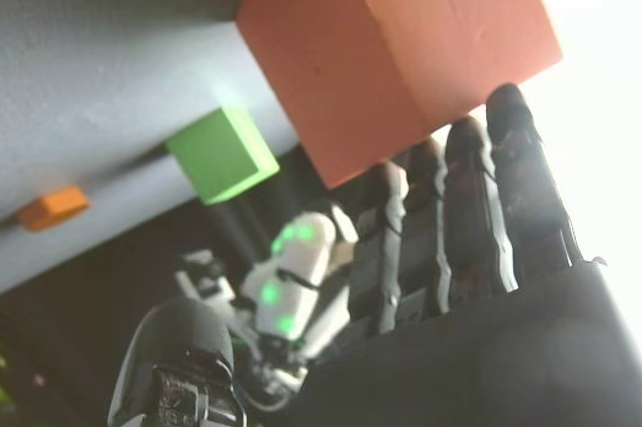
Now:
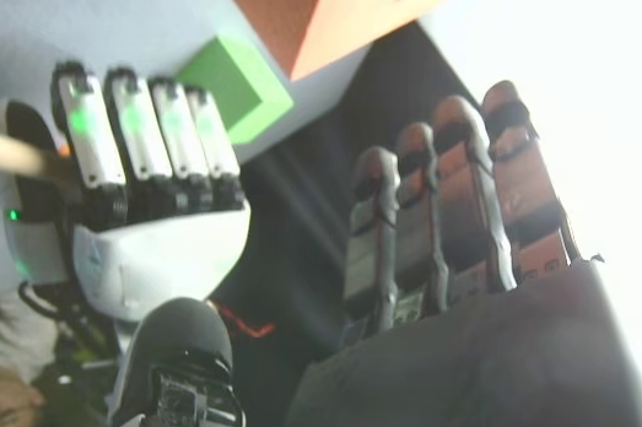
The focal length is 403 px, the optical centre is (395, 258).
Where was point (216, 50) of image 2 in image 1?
[217, 121]
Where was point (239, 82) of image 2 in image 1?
[238, 151]
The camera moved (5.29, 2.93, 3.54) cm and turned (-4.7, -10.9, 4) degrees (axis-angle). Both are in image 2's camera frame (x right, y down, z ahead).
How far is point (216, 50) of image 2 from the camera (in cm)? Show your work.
In image 1: (217, 121)
Lens distortion: small
With the camera's turn undone = (217, 121) rotated by (4.7, 10.9, -4) degrees = (289, 103)
Parallax in x = 289 - 216 = 73 px
Pixels from centre = 289 - 395 = -106 px
Depth = (focal length * move right - pixels from centre * move ahead) / parallax = (403 * 5.29 - (-106) * 3.54) / 73 = (2131.87 - (-375.24)) / 73 = 2507.11 / 73 = 34.3 cm
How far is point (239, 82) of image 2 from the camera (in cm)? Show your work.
In image 1: (238, 151)
Lens distortion: small
With the camera's turn undone = (238, 151) rotated by (4.7, 10.9, -4) degrees = (311, 130)
Parallax in x = 311 - 239 = 72 px
Pixels from centre = 311 - 395 = -84 px
Depth = (focal length * move right - pixels from centre * move ahead) / parallax = (403 * 5.29 - (-84) * 3.54) / 72 = (2131.87 - (-297.36)) / 72 = 2429.23 / 72 = 33.7 cm
